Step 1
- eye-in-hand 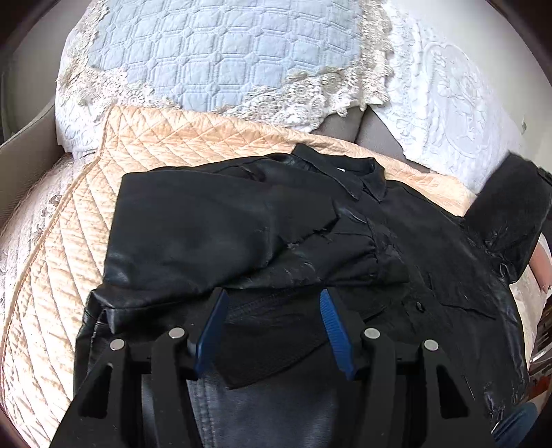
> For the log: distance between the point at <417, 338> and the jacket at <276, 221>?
Approximately 17.7 cm
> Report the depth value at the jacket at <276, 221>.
Approximately 20.2 cm
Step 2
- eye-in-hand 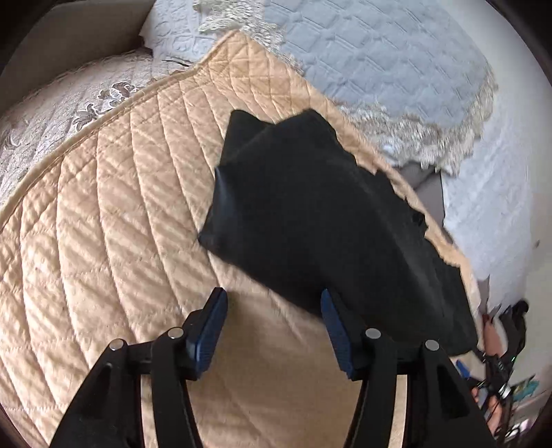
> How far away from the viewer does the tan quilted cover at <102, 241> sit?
Approximately 8.5 cm
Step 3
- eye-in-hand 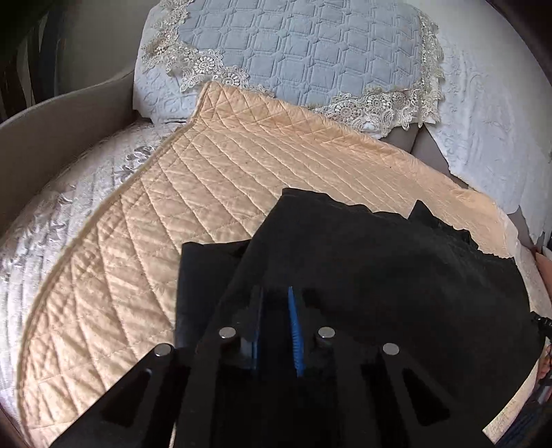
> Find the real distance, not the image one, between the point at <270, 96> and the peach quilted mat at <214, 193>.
Approximately 28.0 cm
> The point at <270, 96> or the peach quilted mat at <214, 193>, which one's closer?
The peach quilted mat at <214, 193>
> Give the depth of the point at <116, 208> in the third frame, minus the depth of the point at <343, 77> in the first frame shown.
-15.0 cm
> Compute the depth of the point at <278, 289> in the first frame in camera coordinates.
Approximately 17.0 cm
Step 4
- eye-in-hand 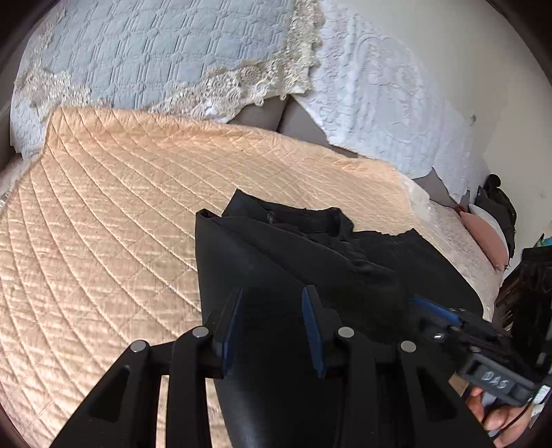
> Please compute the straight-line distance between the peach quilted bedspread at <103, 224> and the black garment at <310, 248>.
Approximately 21.5 cm
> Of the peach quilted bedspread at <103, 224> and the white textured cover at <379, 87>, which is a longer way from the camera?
The white textured cover
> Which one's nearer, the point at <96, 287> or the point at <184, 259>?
The point at <96, 287>
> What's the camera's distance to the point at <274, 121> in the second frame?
Approximately 24.9 cm
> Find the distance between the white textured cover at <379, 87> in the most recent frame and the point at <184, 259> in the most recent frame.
Approximately 63.8 cm
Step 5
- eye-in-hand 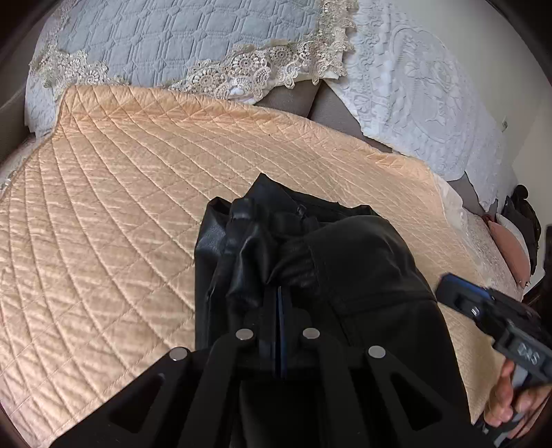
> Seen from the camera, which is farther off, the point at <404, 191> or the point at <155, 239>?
The point at <404, 191>
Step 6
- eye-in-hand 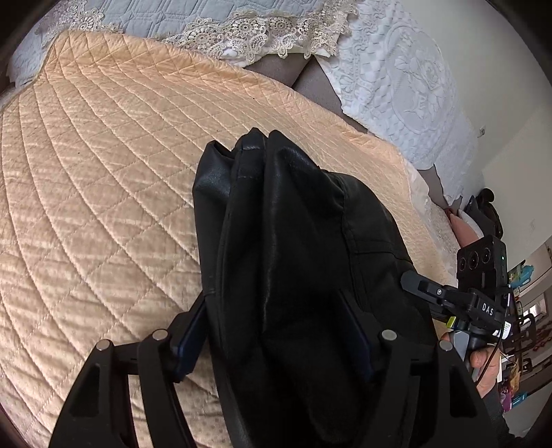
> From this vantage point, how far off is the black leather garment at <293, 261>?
Approximately 10.7 cm
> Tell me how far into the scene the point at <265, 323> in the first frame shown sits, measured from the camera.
Approximately 14.2 cm
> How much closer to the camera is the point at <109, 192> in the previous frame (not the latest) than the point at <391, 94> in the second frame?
9.5 cm
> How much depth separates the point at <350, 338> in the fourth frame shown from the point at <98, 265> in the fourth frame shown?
Approximately 7.3 cm
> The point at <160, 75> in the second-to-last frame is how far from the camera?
Approximately 24.7 cm
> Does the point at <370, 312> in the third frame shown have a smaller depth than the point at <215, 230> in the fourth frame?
Yep
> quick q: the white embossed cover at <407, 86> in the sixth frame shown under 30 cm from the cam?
Nope
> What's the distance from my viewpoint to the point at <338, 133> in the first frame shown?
Approximately 37.7 cm
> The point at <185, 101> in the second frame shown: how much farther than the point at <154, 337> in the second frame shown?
Approximately 9.3 cm
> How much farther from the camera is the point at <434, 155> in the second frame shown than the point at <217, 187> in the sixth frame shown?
18.9 cm
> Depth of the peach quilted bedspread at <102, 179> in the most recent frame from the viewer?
Approximately 11.3 cm
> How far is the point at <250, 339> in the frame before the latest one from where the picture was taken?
Approximately 7.3 cm
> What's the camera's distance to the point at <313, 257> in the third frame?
Approximately 14.0 cm
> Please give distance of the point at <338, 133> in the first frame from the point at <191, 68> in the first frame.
Approximately 30.9 cm
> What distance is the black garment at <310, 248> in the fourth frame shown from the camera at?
Approximately 17.6 cm
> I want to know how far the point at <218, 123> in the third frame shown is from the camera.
Approximately 33.1 cm
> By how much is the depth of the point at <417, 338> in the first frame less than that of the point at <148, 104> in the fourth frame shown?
14.5 cm
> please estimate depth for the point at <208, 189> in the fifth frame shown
Approximately 21.5 cm
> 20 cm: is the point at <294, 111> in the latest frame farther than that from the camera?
Yep
